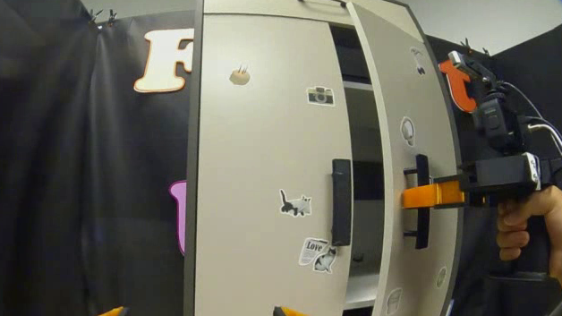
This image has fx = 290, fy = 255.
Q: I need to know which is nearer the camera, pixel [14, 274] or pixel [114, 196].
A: pixel [14, 274]
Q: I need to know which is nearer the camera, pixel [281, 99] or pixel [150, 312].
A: pixel [281, 99]
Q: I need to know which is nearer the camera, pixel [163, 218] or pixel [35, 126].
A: pixel [35, 126]
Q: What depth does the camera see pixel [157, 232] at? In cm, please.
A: 76.7
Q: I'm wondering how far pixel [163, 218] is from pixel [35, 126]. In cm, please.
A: 47.8
